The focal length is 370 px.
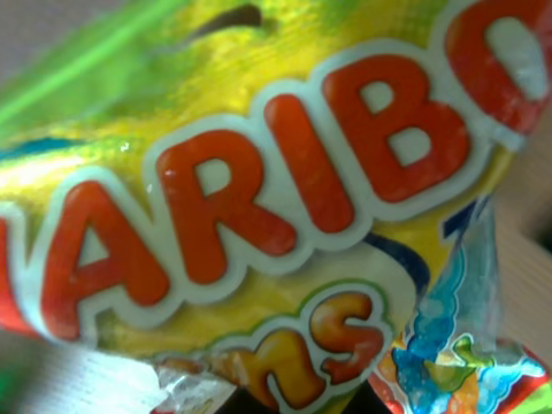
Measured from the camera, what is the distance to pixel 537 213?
196 mm

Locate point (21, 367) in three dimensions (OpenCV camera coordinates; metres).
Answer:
(-0.150, 0.095, 0.230)

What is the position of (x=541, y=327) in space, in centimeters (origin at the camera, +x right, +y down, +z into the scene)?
(17.1, 7.8, 22.7)

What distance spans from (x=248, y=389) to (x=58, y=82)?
0.160m

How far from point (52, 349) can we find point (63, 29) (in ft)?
0.572

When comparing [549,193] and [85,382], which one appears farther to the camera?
[85,382]

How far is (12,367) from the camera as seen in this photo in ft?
0.753

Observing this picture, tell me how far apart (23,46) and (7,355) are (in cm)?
17.4

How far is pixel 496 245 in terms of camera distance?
7.99 inches

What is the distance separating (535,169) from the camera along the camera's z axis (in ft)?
0.610

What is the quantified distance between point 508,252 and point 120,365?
9.38 inches

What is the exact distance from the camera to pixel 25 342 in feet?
0.730

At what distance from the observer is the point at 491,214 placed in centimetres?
19.5

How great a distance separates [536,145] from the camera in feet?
0.593

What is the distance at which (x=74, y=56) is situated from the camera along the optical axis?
0.533 feet
